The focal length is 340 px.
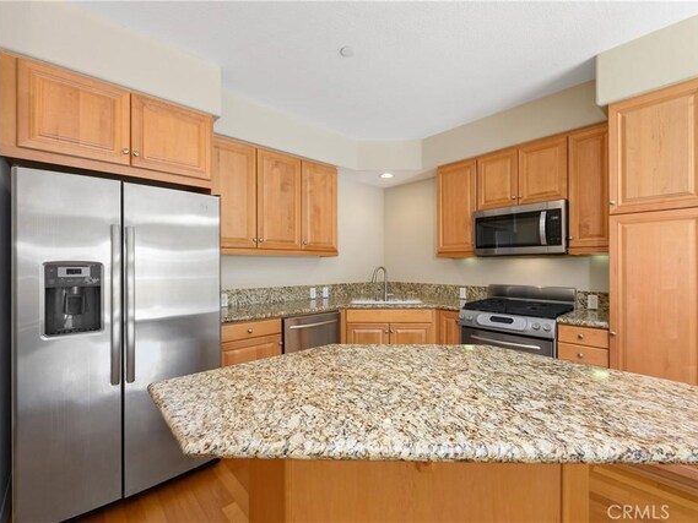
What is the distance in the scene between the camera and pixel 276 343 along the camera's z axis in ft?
8.88

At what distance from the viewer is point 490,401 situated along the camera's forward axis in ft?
2.88

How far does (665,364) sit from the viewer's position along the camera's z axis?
194 centimetres

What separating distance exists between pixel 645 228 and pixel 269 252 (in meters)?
2.72

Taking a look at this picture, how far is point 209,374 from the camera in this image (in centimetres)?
115

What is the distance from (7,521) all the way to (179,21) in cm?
275

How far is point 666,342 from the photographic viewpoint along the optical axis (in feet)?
6.36

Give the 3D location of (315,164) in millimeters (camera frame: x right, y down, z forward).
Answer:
(-322, -962, 3413)

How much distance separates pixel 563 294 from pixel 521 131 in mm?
1434

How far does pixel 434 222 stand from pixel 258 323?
2286mm

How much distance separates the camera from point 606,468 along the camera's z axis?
6.76 ft

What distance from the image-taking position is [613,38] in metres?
1.98

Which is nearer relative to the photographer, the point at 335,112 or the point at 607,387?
the point at 607,387

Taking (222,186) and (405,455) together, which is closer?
(405,455)

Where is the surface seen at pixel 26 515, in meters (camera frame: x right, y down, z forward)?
(-1.48, 1.17, 1.64)

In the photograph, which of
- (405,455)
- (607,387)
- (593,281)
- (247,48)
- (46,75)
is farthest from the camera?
(593,281)

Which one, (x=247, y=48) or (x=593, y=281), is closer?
(x=247, y=48)

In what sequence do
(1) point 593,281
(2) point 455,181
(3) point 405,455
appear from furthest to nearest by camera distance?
(2) point 455,181, (1) point 593,281, (3) point 405,455

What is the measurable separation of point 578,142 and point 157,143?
2.95m

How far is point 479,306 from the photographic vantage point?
2.92 metres

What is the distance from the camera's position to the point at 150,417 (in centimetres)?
195

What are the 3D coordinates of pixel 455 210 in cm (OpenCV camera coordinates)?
(108, -52, 338)

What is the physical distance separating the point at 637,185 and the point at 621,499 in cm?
181
